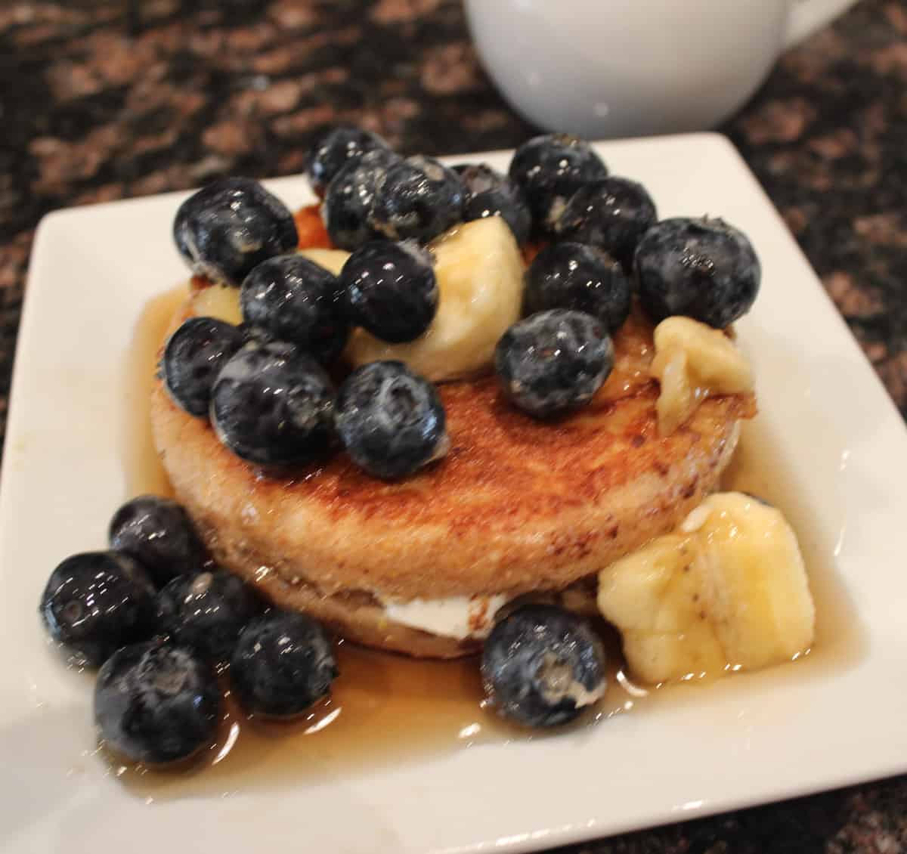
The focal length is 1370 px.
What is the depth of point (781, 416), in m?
0.217
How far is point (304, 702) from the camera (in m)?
0.183
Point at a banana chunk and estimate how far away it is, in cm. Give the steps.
Location: (712, 594)
Edges: (617, 628), (801, 561)
Size in pixels = √((801 - 617)² + (628 - 561)²) = 196 px
Actual size ≈ 2.6 cm
Distance from the camera = focal length · actual size / size in pixels = 1370 · 2.6 / 196 = 18.2 cm
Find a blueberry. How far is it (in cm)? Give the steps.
Location: (697, 271)
Edges: (635, 258), (758, 284)
Size in pixels = √((758 - 635)² + (284 - 258)²) = 126 px
Actual size ≈ 1.8 cm
Distance from the camera = focal length · actual size / size in pixels = 1370 · 1.8 / 126 = 19.6 cm
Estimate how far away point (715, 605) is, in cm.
18.6
